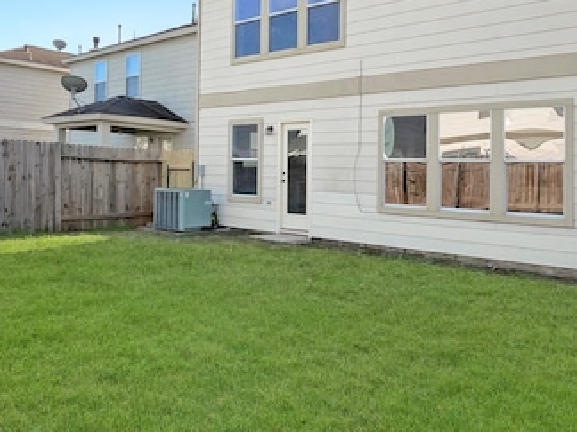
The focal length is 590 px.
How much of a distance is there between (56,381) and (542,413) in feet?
9.82

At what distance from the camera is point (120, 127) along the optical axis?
17589 mm

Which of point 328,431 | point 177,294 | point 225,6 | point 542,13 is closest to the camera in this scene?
point 328,431

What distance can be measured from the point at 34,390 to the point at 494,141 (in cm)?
699

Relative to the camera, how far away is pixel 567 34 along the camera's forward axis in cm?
779

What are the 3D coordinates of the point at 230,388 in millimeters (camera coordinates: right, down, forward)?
(-370, 1100, 3770)

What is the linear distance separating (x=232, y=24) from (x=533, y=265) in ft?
25.3

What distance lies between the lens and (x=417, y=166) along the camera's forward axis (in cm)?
938

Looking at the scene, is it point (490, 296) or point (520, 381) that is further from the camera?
point (490, 296)

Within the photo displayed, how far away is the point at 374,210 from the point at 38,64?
18452mm

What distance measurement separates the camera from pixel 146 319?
17.3ft

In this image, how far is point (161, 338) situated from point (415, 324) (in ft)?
7.48

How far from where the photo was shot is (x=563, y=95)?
7798mm

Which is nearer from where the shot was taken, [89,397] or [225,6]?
[89,397]

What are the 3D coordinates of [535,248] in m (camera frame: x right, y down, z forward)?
(3.39, 0.44, 8.10)

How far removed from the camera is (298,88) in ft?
35.9

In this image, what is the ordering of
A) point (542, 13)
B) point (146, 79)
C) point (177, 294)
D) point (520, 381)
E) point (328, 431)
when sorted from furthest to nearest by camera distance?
point (146, 79) > point (542, 13) > point (177, 294) > point (520, 381) > point (328, 431)

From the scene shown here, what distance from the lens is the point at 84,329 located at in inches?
191

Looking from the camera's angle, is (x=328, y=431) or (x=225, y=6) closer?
(x=328, y=431)

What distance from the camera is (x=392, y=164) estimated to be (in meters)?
9.70

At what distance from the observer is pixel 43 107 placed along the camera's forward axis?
2368 cm

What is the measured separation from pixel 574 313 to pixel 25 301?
538cm

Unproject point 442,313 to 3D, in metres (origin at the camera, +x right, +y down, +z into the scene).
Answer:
(1.50, 0.95, 5.75)
